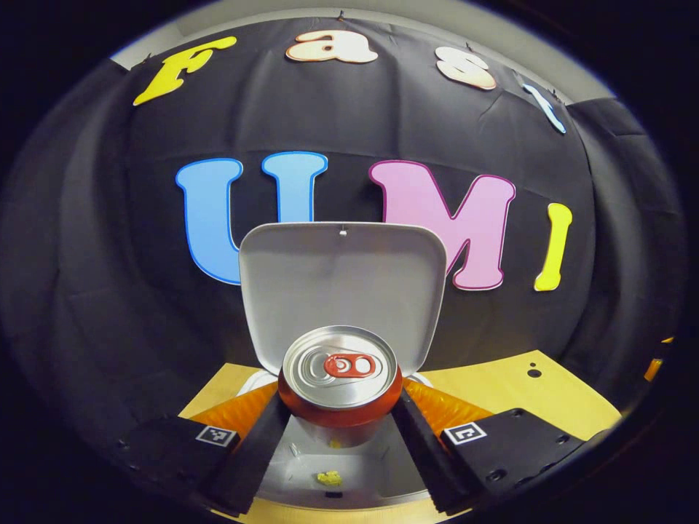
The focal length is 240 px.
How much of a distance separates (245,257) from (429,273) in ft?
0.57

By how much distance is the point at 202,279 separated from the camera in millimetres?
472

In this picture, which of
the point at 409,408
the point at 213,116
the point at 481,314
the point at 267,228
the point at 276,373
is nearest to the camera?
the point at 409,408

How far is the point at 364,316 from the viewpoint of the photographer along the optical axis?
22.2cm

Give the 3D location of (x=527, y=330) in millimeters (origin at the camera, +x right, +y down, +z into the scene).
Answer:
(605, 251, 583)

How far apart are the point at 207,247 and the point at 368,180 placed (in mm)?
379

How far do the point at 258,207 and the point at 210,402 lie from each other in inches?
22.56

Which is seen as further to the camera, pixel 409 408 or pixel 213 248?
pixel 213 248

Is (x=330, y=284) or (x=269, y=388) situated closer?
(x=269, y=388)

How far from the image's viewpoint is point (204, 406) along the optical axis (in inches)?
15.53

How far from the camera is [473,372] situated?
58.4 cm

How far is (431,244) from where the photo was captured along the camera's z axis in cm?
20.2

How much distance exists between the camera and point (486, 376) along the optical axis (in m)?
0.55

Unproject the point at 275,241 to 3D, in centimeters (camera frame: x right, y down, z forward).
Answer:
(-6.5, -2.0, 19.6)

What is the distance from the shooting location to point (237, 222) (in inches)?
17.30

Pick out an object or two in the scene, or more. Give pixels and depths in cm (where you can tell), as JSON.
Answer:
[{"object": "pop can", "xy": [340, 382], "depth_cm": 9.8}, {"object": "raised lid", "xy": [343, 284], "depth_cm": 21.1}, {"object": "bin", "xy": [377, 465]}, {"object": "small yellow scrap", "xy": [330, 479]}]

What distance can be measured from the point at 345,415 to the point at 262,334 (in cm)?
15.9

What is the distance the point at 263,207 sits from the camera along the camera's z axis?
43.6cm
